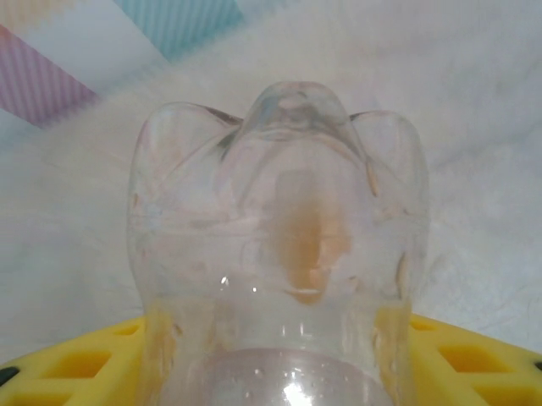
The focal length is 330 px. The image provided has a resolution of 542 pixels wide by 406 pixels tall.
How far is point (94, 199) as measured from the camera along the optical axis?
0.307m

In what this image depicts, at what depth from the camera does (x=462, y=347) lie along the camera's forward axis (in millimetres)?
69

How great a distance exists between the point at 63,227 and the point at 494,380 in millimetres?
342

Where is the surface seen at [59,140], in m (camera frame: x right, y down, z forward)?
(-0.217, -0.066, 0.346)

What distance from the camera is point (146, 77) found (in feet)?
1.079

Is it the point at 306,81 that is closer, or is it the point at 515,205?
the point at 515,205

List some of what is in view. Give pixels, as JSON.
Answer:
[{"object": "clear bottle", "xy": [279, 245]}]

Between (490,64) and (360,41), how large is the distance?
3.63 inches

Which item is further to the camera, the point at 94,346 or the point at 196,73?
the point at 196,73

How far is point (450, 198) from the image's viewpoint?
207 millimetres

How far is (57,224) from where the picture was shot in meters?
0.314

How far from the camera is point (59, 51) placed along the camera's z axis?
29.6 cm

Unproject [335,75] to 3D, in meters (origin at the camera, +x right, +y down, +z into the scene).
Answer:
(0.054, -0.100, 0.258)

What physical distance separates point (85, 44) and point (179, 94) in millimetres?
93

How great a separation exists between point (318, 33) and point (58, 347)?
28.1 centimetres

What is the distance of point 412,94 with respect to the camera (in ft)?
0.766

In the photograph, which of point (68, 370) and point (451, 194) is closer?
point (68, 370)

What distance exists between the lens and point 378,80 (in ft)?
0.804
